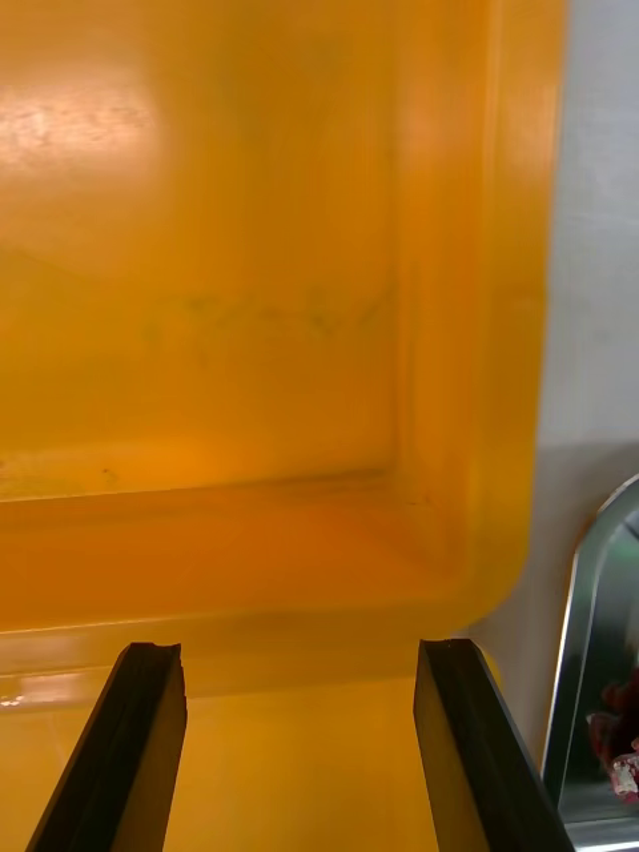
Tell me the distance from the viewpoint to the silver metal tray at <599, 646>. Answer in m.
About 0.238 metres.

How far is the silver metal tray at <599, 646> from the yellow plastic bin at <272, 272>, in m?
About 0.222 metres.

